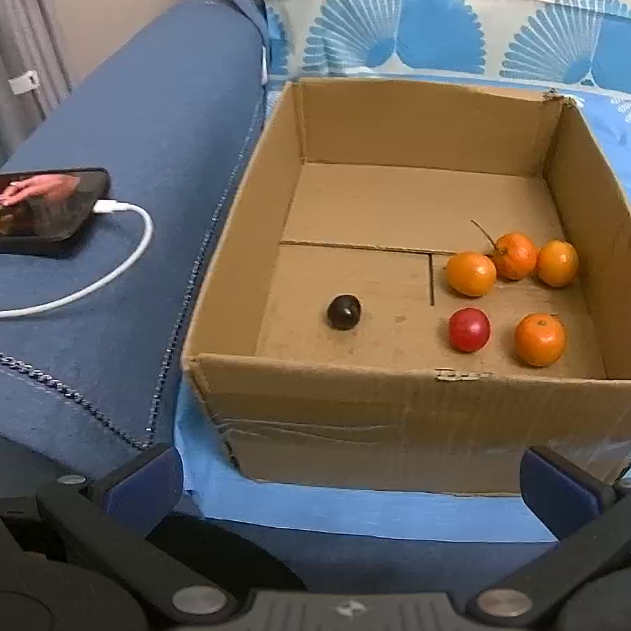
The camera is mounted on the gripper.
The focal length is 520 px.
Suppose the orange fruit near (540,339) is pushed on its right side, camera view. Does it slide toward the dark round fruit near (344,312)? yes
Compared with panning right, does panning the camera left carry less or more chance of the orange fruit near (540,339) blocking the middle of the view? less
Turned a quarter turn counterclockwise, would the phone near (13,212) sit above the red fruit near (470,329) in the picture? no
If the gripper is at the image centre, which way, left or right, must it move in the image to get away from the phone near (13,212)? right
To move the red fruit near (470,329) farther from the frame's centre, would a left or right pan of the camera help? left
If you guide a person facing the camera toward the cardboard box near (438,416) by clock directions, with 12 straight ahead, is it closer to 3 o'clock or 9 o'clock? 9 o'clock
